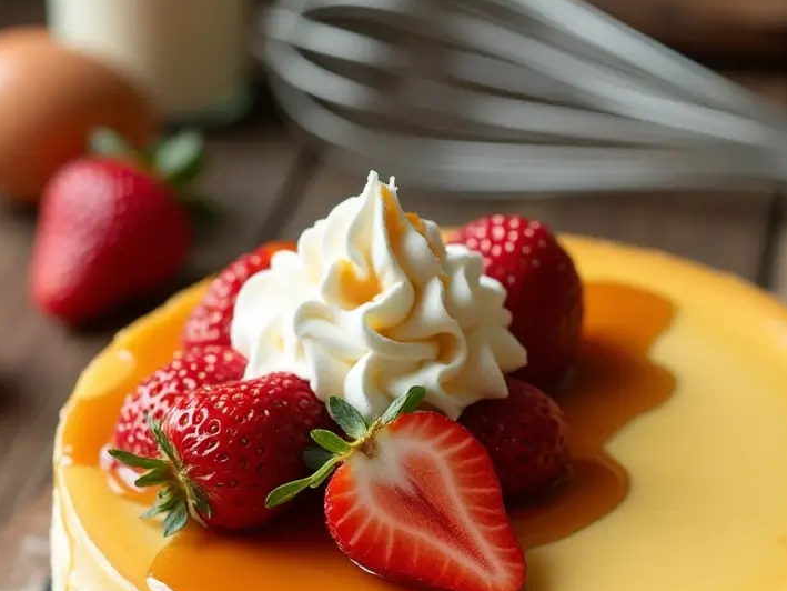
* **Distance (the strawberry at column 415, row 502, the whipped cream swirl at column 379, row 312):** 0.044 m.
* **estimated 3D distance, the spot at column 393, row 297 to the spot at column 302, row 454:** 0.038 m.
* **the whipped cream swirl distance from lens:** 0.518 m.
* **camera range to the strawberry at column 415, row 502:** 0.495 m.
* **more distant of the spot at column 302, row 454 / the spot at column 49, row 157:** The spot at column 49, row 157.
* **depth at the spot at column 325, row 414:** 0.512 m.
